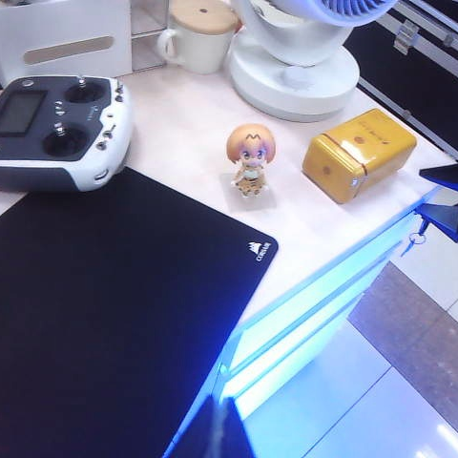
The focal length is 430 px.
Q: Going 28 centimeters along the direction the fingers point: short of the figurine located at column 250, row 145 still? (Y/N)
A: Y.
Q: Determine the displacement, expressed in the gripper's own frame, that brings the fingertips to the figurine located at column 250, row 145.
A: 0.7 centimeters left, 6.9 centimeters down, 39.4 centimeters forward.
